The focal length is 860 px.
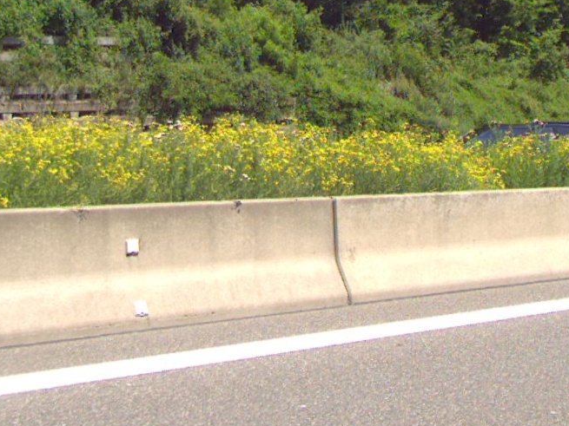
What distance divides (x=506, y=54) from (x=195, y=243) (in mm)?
45335

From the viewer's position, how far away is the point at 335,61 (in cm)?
3816

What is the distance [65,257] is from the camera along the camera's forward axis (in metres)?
5.83

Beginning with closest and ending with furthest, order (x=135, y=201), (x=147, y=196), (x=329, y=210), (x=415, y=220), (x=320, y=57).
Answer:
(x=135, y=201)
(x=147, y=196)
(x=329, y=210)
(x=415, y=220)
(x=320, y=57)

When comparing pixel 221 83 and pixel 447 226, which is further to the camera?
pixel 221 83

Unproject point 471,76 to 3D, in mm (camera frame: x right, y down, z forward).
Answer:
(9642, -6879, 44879)

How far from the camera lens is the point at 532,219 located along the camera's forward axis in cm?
855

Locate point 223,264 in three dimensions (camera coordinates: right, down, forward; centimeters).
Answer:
(-47, 37, 650)

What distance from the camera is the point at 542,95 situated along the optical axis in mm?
46699

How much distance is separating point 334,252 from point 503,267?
1.84 metres

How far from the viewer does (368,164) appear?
7.65m

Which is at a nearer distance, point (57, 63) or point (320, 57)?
point (57, 63)

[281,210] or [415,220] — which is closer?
[281,210]

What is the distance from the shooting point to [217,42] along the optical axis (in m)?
33.7

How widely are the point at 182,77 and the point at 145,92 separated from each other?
5.31ft

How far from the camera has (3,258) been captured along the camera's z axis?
5600 millimetres

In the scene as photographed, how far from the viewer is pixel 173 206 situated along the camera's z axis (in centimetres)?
633

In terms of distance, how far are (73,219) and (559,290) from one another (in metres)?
4.18

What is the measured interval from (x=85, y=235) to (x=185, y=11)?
2779 cm

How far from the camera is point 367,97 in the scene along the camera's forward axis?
3635 centimetres

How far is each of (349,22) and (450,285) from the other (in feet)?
114

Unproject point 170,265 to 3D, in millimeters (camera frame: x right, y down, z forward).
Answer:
(-847, 361, 6317)

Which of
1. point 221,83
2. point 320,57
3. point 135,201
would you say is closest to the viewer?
point 135,201
